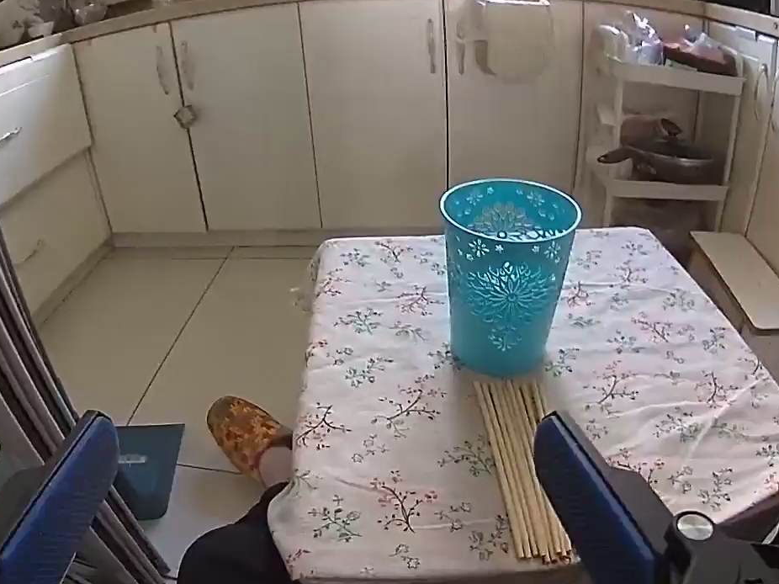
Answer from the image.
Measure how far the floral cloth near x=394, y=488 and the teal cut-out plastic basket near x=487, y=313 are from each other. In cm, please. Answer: approximately 17.2 centimeters
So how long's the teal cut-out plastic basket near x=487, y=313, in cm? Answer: approximately 19.3 centimeters
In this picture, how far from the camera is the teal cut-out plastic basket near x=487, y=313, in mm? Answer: approximately 440 millimeters
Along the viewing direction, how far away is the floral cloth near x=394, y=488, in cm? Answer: approximately 37.7 centimeters
